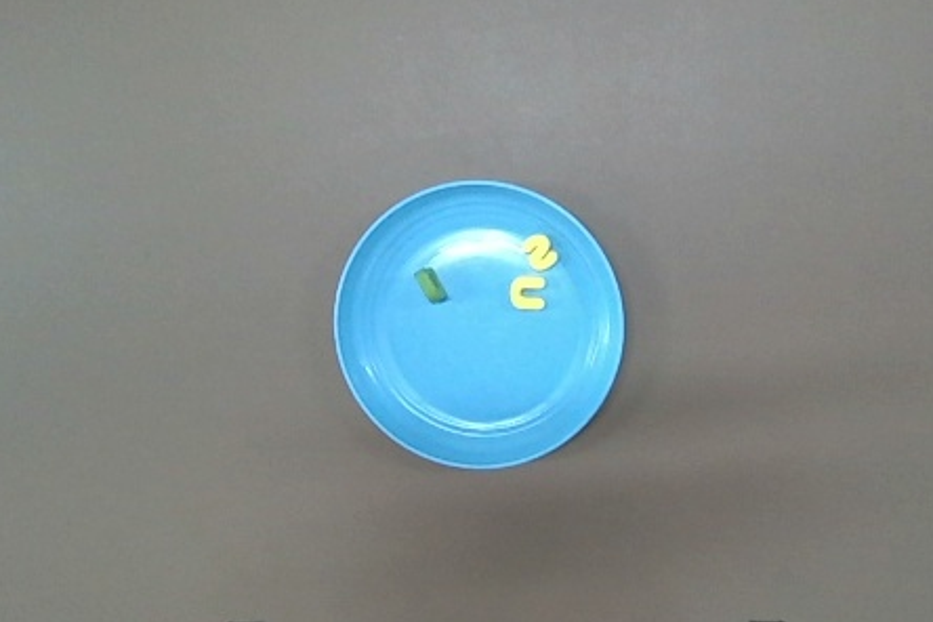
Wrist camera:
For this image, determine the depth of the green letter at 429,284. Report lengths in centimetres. around 56.0 centimetres
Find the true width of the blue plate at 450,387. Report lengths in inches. around 7.7 inches
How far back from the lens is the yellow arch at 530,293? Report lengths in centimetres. around 56.3 centimetres
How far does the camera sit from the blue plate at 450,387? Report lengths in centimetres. around 57.4 centimetres
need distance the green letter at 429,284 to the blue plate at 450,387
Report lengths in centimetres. around 7.4 centimetres
